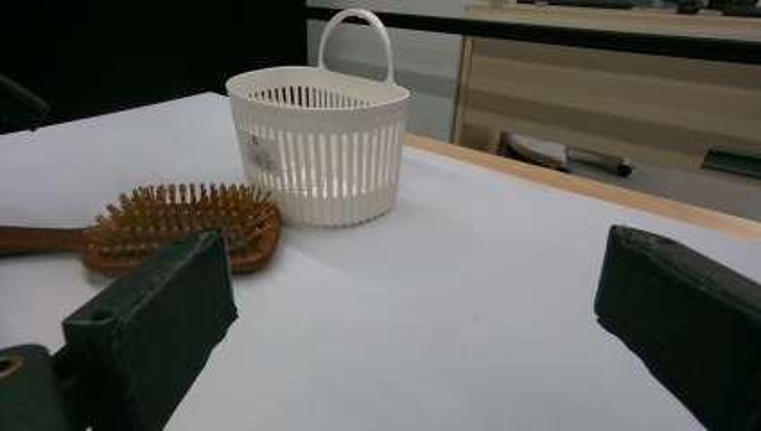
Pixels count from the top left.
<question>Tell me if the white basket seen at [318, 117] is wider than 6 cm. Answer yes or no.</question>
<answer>Yes.</answer>
